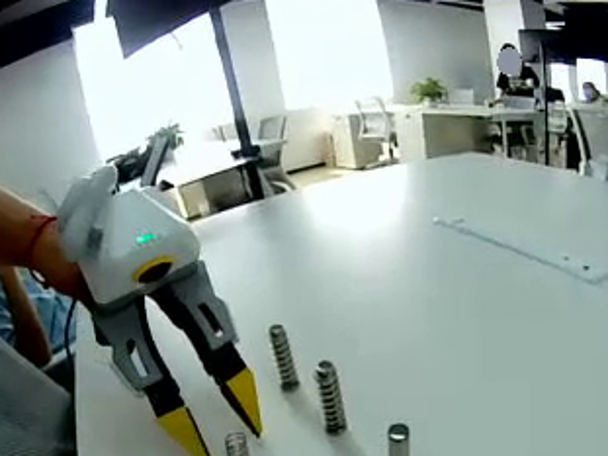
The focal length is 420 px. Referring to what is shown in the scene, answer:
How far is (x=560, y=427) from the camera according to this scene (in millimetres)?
229

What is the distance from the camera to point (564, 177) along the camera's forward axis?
0.917 metres

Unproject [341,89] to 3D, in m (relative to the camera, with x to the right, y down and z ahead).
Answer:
(0.448, -1.765, 4.993)

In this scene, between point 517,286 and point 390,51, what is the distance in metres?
5.322

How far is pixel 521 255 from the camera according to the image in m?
0.506

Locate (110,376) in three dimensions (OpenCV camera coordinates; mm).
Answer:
(-206, 145, 382)

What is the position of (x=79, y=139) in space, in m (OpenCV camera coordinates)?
(-2.273, -1.070, 3.845)

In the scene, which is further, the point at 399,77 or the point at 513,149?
the point at 399,77

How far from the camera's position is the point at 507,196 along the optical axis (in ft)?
2.511

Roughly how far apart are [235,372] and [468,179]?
2.668 feet

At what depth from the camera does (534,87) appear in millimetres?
3714

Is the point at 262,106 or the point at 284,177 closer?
the point at 284,177

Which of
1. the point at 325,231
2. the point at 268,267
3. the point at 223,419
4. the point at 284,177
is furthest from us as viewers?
the point at 284,177

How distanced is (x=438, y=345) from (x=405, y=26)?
5.681 metres

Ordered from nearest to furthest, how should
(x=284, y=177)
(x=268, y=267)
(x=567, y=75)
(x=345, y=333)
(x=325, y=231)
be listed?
1. (x=345, y=333)
2. (x=268, y=267)
3. (x=325, y=231)
4. (x=284, y=177)
5. (x=567, y=75)

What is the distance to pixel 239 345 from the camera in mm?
398

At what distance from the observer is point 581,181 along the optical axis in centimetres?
87.6

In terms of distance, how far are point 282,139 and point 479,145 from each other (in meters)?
2.525

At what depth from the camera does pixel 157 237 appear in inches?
8.77

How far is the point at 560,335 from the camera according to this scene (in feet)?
1.081

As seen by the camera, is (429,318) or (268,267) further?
(268,267)

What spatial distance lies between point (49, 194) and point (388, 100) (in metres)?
4.112

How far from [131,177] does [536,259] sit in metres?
2.567
